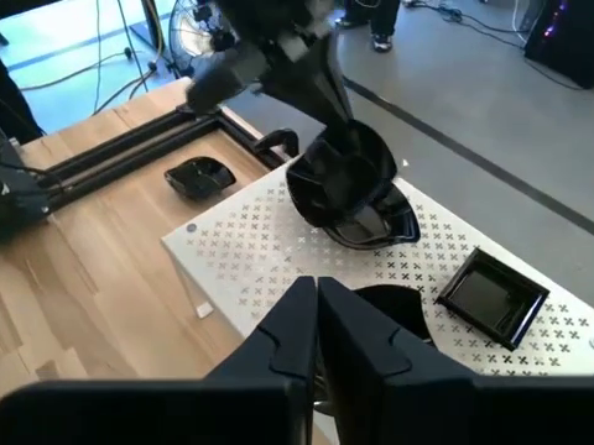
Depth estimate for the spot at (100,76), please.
2.42 metres
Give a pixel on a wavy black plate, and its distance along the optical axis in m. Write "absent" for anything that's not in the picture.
(376,225), 0.36 metres
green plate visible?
no
